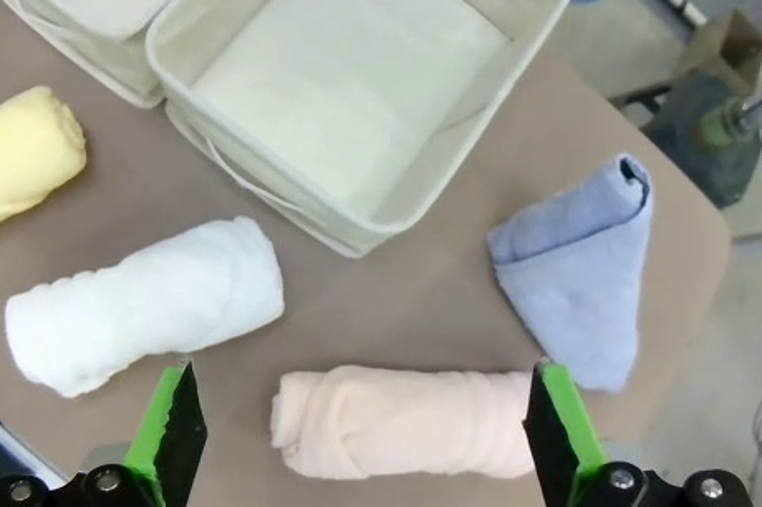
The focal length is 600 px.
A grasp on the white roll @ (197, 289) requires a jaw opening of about 7.3 centimeters.
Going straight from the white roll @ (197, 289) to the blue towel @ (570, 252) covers 26.9 centimeters.
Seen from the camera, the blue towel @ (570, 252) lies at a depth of 42.0 centimeters.
